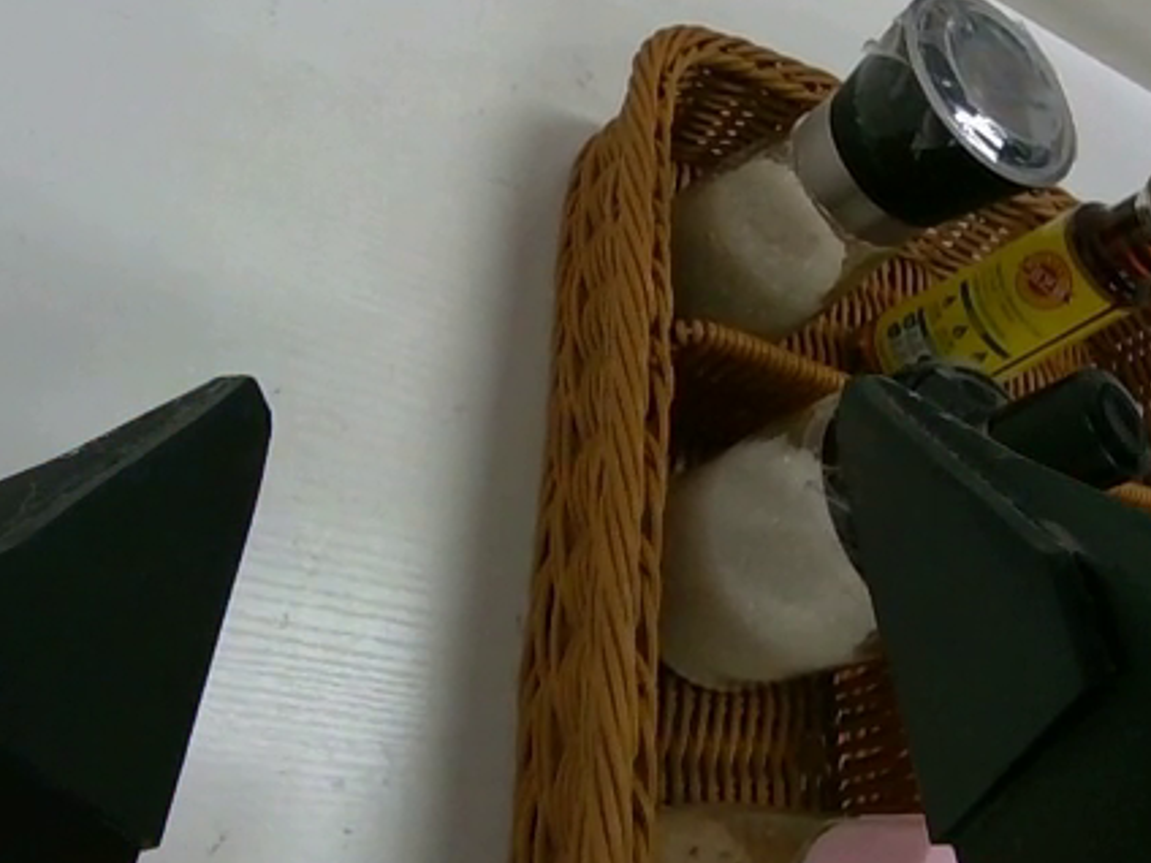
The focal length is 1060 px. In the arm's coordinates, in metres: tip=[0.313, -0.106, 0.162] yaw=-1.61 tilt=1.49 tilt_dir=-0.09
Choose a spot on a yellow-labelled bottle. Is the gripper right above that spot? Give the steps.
Yellow-labelled bottle: at (1049, 289)
Spot straight below the gripper: (248, 648)
Gap right in the picture ≈ 0.204 m
Gap up in the picture ≈ 0.113 m
Picture right, in the arm's axes = (cos(yaw), sin(yaw)) = (cos(-1.61), sin(-1.61)) = (-0.039, -0.999)
Picture up, in the arm's axes = (-sin(yaw), cos(yaw)) = (0.999, -0.039)
Move = gap right · picture right + gap up · picture up = 0.204 · (-0.039, -0.999) + 0.113 · (0.999, -0.039) = (0.105, -0.208) m
New position = tip + move = (0.313, -0.106) + (0.105, -0.208) = (0.418, -0.314) m
Length of the move = √(0.105² + (-0.208)²) = 0.233 m
Lined up (within 0.02 m)? 0.233 ≥ 0.02, so no
